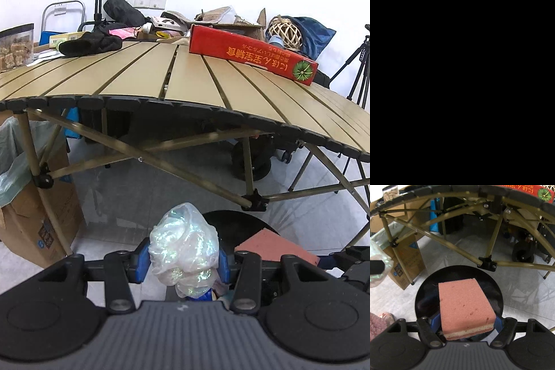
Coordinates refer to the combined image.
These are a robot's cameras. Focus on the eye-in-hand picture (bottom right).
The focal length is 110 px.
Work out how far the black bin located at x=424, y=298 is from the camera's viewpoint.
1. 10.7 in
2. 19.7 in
1.
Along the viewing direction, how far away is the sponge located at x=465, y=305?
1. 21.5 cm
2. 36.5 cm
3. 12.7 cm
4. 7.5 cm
3.
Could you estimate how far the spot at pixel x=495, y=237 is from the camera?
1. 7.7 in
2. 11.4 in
2.
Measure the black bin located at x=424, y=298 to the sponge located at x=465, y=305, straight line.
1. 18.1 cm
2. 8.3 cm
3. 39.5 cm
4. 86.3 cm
1.
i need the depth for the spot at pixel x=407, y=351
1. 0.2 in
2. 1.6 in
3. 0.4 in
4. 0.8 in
2.
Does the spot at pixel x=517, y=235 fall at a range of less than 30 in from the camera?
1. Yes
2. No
2.
